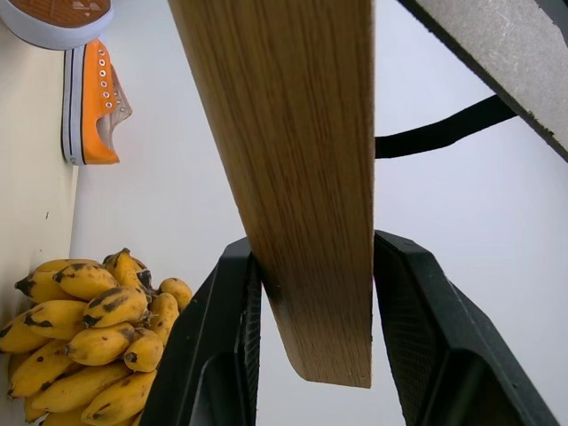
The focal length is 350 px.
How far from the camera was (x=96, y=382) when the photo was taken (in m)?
0.319

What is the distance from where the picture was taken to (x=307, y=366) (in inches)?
4.37

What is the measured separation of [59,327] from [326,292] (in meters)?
0.322

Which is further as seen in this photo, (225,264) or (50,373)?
(50,373)

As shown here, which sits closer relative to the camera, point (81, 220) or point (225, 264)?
point (225, 264)

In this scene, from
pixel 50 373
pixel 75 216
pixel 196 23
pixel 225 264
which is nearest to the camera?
pixel 196 23

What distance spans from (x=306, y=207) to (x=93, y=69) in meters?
0.580

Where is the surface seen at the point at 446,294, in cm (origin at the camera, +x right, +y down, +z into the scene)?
(3.1, 1.5, 6.6)

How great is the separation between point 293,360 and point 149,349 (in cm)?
27.3

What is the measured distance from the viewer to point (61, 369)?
1.036 feet

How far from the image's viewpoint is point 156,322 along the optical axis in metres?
0.415

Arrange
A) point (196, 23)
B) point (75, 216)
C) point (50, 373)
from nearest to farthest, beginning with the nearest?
1. point (196, 23)
2. point (50, 373)
3. point (75, 216)

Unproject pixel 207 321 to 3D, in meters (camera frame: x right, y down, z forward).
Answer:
(-0.014, 0.020, 0.064)

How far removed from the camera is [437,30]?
2.44 inches

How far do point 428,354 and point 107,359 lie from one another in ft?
1.093

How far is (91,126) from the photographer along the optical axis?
505 millimetres

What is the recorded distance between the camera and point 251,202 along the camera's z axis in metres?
0.071

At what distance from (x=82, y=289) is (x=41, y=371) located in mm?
78

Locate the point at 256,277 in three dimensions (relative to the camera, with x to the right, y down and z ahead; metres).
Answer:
(-0.006, 0.015, 0.082)

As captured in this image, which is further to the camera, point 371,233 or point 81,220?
point 81,220

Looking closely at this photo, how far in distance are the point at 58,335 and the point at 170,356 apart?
32.1 centimetres

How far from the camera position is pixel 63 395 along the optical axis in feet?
1.020

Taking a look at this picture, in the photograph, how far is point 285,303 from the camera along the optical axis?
3.56 inches
